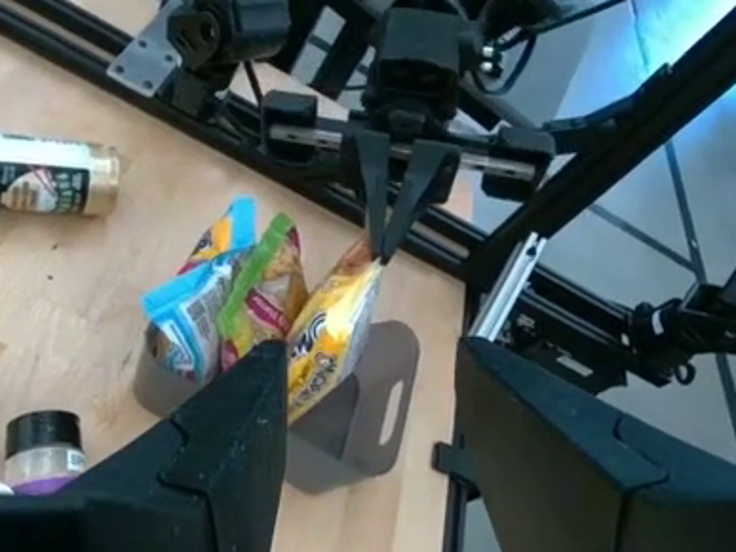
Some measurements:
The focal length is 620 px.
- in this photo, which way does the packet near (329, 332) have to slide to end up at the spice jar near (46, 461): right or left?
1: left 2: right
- 1
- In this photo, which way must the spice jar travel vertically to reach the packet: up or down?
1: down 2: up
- 2
